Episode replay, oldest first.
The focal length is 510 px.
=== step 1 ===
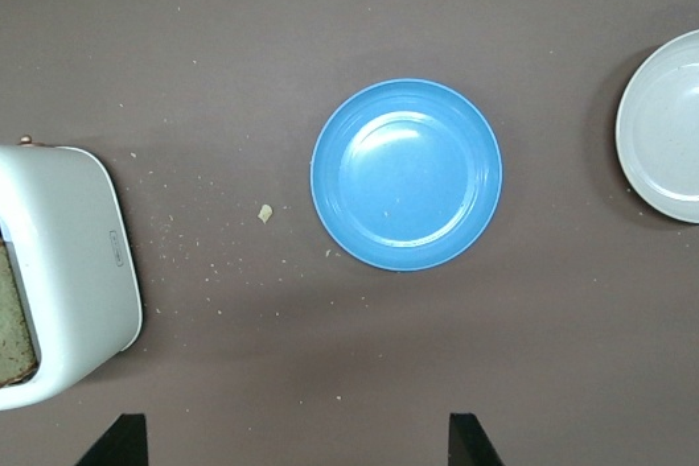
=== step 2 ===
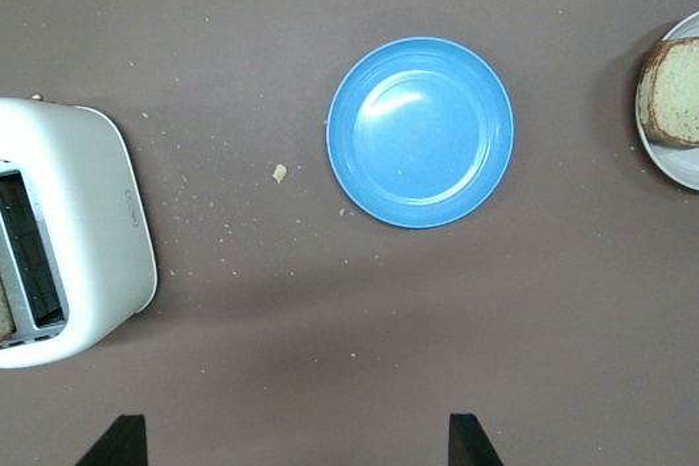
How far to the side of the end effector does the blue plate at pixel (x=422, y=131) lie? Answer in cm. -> Right 10.7 cm
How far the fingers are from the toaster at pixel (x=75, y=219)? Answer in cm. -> 32.8 cm
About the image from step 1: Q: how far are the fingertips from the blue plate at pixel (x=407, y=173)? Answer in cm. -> 41.2 cm
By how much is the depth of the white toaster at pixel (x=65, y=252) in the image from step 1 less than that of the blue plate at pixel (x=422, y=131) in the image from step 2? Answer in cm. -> 11.6 cm
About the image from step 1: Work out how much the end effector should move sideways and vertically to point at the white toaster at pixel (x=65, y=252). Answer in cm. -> Left 21.9 cm, up 2.0 cm
